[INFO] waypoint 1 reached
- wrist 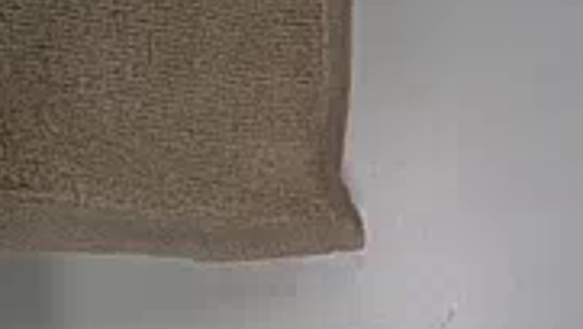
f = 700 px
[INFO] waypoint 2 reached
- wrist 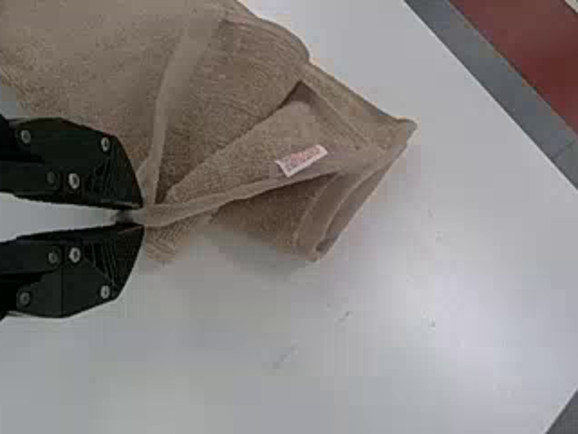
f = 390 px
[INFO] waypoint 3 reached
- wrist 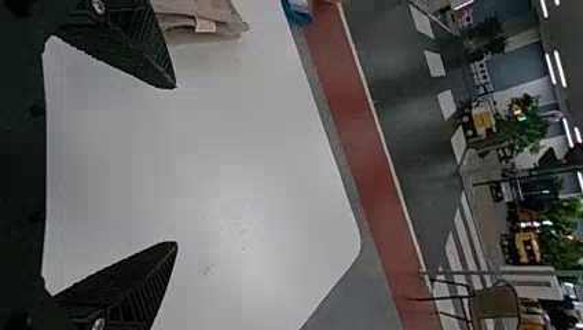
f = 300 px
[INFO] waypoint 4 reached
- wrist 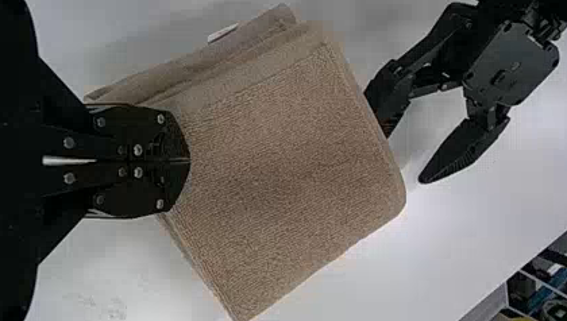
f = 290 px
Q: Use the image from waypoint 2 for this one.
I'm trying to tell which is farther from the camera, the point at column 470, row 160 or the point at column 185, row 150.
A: The point at column 470, row 160
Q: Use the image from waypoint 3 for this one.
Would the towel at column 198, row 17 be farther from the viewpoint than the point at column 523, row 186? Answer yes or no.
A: No
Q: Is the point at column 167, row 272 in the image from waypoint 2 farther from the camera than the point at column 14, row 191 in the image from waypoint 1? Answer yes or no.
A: Yes
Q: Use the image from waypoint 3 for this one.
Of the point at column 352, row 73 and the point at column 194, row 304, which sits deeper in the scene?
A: The point at column 352, row 73
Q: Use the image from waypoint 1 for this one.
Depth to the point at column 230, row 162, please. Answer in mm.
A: 224 mm
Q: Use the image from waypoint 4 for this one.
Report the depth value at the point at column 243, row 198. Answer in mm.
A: 199 mm
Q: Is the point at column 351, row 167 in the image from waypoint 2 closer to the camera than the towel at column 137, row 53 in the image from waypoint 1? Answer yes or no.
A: No
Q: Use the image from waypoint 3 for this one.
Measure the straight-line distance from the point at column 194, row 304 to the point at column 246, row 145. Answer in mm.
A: 196 mm
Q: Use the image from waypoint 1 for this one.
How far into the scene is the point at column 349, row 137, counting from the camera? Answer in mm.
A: 256 mm
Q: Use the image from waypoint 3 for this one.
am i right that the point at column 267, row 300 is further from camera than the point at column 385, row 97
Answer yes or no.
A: No
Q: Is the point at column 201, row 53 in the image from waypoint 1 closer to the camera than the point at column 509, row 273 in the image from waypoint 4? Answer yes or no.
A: Yes
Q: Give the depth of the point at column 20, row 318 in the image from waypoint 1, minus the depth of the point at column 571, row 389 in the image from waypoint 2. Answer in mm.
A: -74 mm
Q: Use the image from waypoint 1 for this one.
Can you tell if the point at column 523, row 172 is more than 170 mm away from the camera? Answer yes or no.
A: Yes
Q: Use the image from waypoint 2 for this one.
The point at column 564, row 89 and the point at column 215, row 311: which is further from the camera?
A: The point at column 564, row 89
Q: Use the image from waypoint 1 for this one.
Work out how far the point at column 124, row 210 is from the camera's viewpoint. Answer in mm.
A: 196 mm
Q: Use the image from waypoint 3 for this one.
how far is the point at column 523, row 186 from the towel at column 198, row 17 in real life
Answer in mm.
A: 10484 mm
